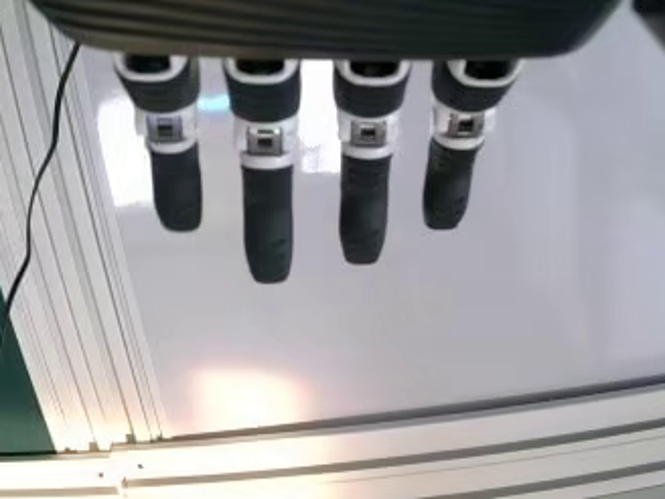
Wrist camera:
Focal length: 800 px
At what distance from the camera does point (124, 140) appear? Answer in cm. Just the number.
57.8
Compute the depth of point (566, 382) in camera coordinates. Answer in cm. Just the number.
69.6
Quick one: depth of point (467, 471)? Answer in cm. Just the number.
71.3
